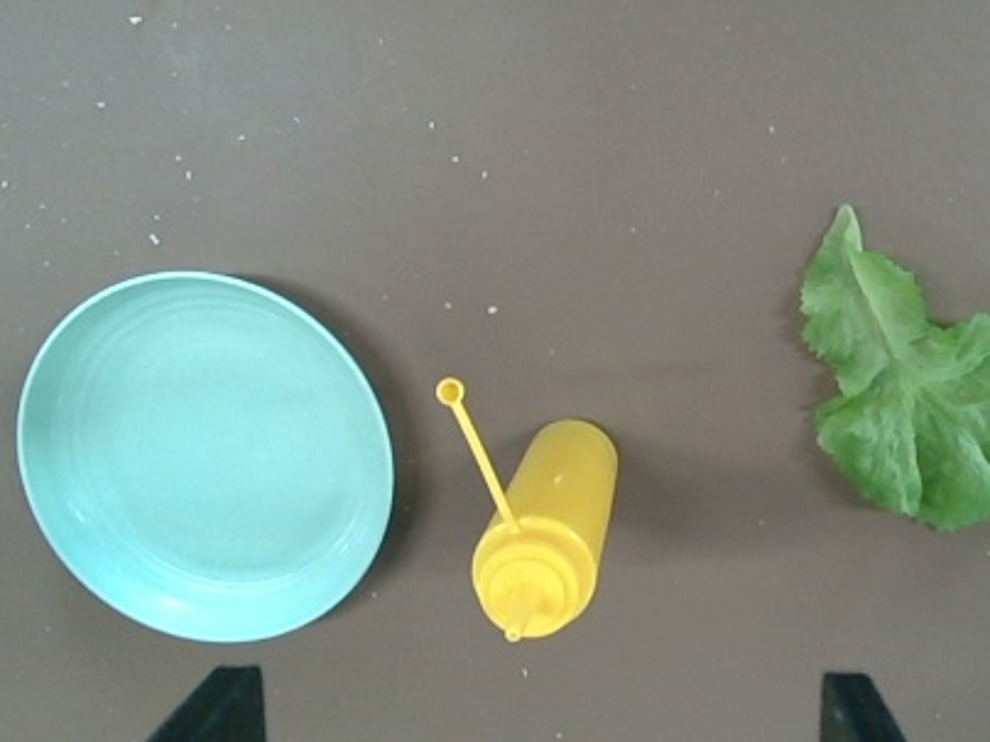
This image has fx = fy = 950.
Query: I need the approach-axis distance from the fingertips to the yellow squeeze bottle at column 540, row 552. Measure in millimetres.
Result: Roughly 180 millimetres.
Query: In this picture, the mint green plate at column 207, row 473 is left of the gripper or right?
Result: Left.
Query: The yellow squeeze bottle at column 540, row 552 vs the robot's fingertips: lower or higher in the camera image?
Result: Higher.
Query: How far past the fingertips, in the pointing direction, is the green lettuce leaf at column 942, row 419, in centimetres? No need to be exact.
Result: Roughly 30 centimetres.
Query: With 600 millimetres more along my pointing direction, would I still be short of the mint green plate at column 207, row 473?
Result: No.
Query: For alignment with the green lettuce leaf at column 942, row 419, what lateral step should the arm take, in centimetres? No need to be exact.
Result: Right by 18 centimetres.
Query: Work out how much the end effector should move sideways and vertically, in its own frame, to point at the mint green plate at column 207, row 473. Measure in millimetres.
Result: Left by 203 millimetres, down by 46 millimetres.
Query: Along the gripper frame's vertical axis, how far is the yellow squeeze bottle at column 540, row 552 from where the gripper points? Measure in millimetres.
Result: Down by 35 millimetres.
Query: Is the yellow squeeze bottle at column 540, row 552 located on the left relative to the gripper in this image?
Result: Yes.
